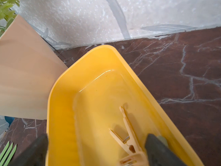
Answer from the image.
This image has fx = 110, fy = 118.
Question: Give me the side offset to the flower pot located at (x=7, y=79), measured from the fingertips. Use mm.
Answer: left by 145

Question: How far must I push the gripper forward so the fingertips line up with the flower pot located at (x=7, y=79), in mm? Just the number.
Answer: 98

